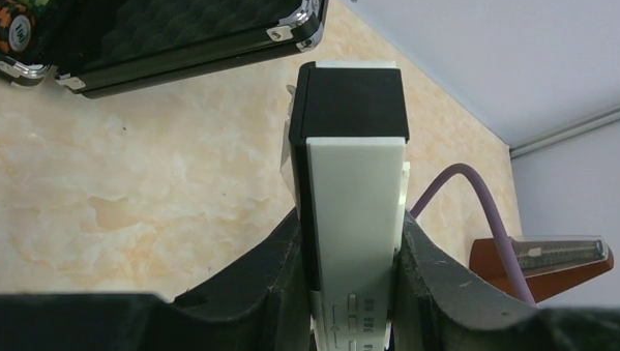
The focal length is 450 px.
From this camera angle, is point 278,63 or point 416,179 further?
point 416,179

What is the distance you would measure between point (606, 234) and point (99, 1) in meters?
0.93

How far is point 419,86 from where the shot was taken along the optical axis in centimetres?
81.0

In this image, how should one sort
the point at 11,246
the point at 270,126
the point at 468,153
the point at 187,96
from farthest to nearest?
the point at 468,153 → the point at 270,126 → the point at 187,96 → the point at 11,246

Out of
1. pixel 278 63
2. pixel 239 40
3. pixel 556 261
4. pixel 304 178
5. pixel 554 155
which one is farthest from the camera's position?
pixel 554 155

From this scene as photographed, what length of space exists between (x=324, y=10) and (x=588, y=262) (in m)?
0.56

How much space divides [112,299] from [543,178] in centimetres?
110.1

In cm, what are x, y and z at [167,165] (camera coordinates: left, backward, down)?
(13.0, -42.5, -1.0)

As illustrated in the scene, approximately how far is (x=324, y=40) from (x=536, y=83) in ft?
1.59

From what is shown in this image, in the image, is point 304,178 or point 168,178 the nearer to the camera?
point 304,178

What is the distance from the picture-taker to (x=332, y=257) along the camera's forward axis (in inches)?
4.17

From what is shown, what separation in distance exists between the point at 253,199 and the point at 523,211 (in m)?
0.76

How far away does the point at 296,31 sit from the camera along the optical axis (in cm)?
26.3

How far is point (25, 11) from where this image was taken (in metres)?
0.35

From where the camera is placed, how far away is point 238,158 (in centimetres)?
48.2

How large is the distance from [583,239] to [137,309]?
29.17 inches

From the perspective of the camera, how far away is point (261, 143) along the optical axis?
0.51 m

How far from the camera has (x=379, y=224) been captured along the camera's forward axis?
98 millimetres

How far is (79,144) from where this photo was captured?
1.242 feet

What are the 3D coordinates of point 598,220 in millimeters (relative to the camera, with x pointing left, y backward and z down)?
(-588, -860, 91)

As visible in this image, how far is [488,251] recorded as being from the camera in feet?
2.36

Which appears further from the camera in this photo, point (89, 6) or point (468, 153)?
point (468, 153)

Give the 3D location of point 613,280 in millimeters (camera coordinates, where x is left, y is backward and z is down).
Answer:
(-576, -802, 199)
